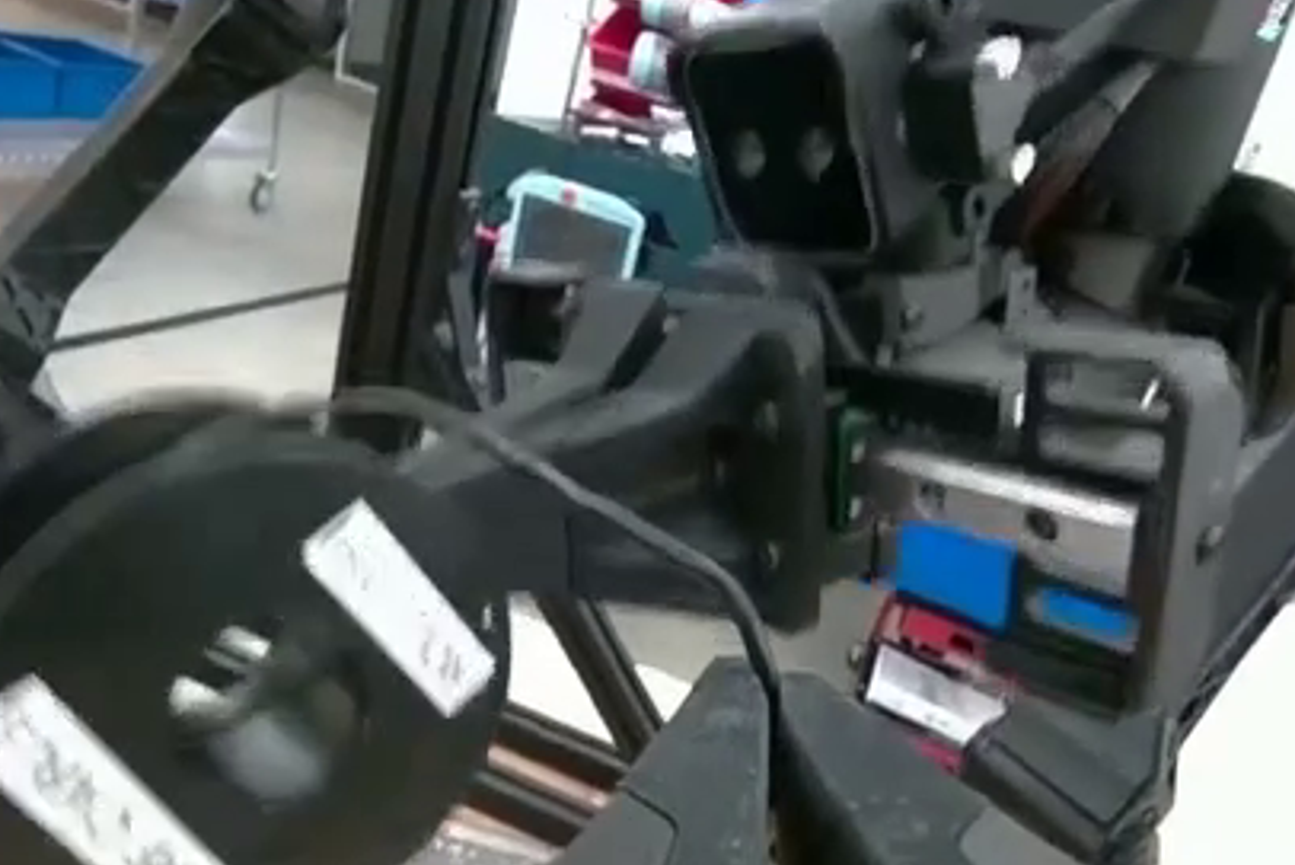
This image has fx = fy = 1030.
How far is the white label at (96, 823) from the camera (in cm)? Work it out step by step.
Physical size ≈ 1.1 cm
Edges: (69, 851), (139, 781)
Size in pixels = √((139 − 69)² + (851 − 781)²) = 99 px
Depth = focal length × physical size ÷ size in pixels = 1030 × 1.1 ÷ 99 = 11.4 cm
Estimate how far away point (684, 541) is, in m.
0.182
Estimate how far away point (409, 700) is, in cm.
13.6
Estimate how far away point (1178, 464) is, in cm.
14.0
